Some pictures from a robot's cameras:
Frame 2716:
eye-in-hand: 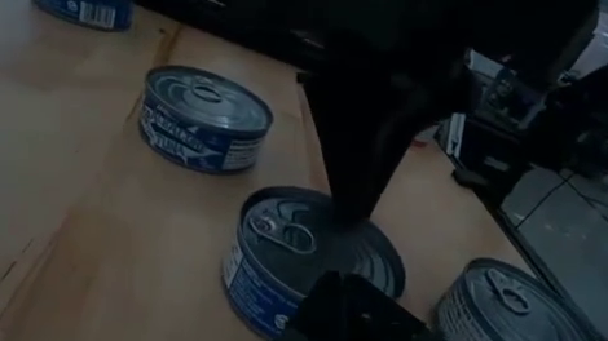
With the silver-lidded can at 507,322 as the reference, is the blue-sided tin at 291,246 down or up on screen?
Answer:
Up.
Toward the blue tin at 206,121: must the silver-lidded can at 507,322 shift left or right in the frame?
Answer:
Left.
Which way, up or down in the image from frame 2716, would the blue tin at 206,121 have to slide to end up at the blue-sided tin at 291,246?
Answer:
Down.
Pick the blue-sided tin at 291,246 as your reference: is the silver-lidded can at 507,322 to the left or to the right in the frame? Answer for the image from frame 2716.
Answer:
Right.
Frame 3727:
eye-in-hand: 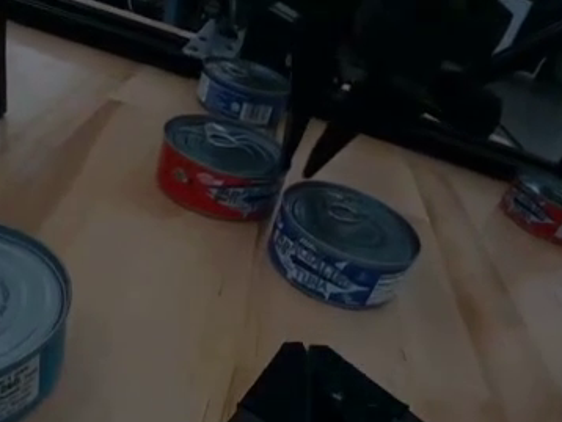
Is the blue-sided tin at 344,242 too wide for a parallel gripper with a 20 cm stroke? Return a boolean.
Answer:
False
